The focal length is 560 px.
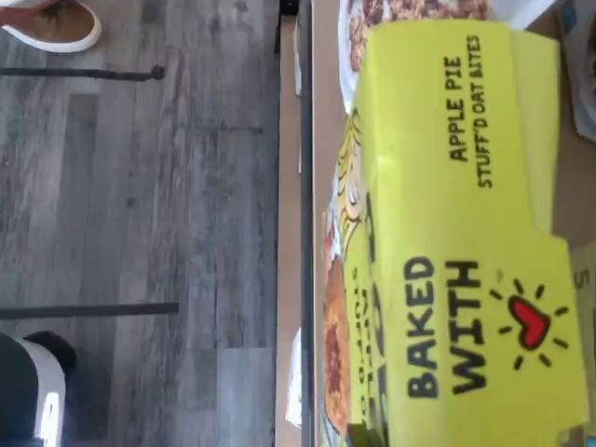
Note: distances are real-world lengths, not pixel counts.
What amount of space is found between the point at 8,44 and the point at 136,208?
1.415 feet

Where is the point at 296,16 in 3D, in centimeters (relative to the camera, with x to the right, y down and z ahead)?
(-1.8, -40.8, 105.9)

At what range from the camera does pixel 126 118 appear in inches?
42.16

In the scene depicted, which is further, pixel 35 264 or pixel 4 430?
pixel 35 264

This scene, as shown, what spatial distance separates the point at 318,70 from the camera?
315 mm

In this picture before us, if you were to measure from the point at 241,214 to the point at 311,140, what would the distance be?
73.7cm

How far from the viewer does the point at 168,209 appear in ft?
3.36

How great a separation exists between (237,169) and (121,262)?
26.7 centimetres

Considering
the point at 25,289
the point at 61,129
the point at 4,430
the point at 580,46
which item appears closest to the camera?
the point at 580,46

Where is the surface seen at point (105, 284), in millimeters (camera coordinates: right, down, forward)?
(-347, 88, 976)

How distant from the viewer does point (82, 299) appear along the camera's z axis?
965mm

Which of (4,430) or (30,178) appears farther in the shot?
(30,178)

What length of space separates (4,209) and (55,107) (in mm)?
216

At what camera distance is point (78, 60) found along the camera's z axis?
1.10 metres

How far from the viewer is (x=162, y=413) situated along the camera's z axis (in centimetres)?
92.1

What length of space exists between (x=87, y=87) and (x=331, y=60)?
0.90m

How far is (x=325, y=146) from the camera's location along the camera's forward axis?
30.1 centimetres

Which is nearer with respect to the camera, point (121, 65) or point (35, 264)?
point (35, 264)

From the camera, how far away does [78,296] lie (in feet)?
3.17

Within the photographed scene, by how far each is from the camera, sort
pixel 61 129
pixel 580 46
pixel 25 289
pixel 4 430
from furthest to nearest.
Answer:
pixel 61 129
pixel 25 289
pixel 4 430
pixel 580 46

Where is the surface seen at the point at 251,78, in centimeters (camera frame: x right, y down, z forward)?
(-10.8, -30.8, 111.8)

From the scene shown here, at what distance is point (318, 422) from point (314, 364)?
0.03m

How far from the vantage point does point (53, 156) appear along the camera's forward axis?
3.404 ft
